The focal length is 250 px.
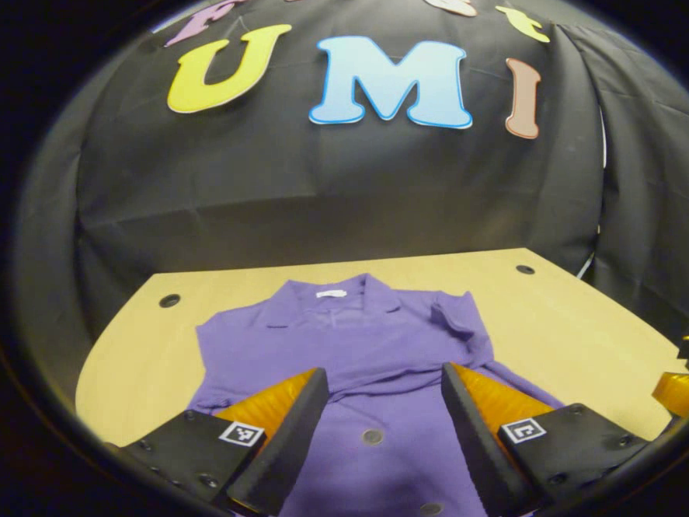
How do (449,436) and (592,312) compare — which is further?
(592,312)

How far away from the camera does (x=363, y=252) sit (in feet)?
2.108

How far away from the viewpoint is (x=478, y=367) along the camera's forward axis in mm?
253

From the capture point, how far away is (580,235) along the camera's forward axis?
581mm

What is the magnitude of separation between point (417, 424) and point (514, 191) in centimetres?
70.1

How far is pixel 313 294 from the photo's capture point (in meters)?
0.466

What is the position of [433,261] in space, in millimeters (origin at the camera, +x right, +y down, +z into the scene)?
(230, 9, 613)

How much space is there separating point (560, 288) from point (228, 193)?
838mm

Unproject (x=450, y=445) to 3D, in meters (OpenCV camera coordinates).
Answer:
(0.095, 0.214, 0.163)

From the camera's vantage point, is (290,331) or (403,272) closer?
(290,331)

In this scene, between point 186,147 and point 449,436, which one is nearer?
point 449,436

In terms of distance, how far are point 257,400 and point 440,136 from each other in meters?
0.635

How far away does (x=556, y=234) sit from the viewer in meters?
0.636

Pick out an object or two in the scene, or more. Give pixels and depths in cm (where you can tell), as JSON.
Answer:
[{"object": "purple buttoned garment", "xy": [352, 332]}, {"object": "wooden table", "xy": [585, 324], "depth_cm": 28.2}]

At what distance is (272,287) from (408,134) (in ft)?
1.629

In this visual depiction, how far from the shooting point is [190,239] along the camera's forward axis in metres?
0.596

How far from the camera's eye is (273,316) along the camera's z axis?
38.2cm

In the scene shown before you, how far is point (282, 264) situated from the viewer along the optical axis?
0.646 metres
